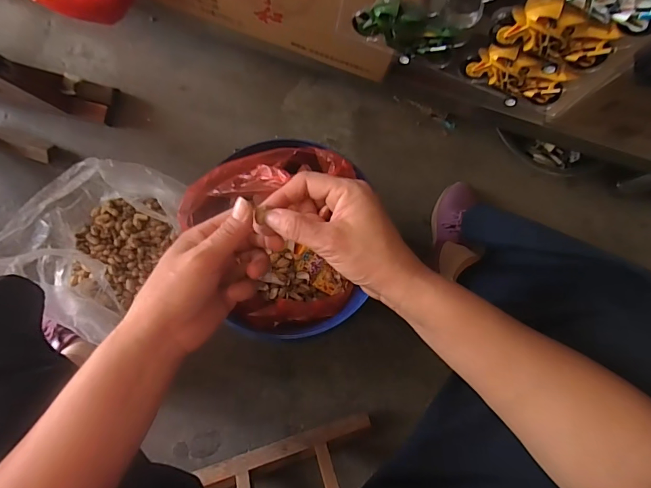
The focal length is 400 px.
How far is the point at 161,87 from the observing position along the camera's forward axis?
786mm

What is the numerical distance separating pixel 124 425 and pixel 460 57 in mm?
453

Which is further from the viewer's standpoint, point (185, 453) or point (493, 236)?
point (185, 453)

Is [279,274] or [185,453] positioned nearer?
[279,274]

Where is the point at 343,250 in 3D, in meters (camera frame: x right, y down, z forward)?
(0.013, 0.004, 0.282)

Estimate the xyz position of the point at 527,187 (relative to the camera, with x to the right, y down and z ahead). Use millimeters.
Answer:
(417, -117, 826)

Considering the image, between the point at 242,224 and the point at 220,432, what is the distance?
22.32 inches

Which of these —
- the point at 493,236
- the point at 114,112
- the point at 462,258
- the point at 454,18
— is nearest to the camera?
the point at 454,18

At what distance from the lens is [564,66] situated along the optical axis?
401mm

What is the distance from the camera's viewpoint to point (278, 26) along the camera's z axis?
596 millimetres

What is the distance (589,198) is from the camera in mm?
832

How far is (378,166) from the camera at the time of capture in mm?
822

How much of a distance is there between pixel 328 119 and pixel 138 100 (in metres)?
0.364

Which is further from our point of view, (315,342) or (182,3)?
(315,342)

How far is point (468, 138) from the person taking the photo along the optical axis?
2.719ft

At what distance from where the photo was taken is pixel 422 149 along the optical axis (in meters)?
0.818

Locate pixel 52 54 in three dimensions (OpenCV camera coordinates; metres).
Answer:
(-0.525, -0.364, 0.768)

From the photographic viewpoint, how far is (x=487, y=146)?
82.5cm

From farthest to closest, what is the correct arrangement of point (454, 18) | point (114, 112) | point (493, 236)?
1. point (114, 112)
2. point (493, 236)
3. point (454, 18)

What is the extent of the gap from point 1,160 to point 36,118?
9.8cm

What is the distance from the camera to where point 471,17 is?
376mm

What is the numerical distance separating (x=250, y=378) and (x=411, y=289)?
1.779 ft

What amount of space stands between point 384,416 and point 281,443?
191 mm
